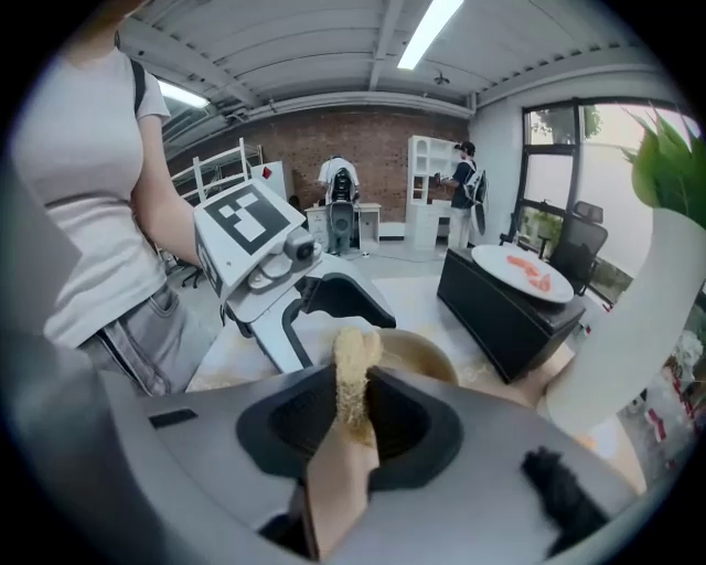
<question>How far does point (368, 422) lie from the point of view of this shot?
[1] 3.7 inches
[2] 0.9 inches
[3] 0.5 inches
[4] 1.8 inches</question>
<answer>1</answer>
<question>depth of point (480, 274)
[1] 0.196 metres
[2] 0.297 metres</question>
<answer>1</answer>
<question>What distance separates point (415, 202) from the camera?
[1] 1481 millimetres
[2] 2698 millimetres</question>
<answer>2</answer>
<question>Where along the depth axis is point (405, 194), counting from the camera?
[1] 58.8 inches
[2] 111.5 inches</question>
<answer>2</answer>
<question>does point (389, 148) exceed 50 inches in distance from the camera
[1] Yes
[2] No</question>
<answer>1</answer>
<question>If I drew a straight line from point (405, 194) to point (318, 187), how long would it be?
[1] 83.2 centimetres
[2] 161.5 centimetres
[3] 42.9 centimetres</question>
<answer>2</answer>
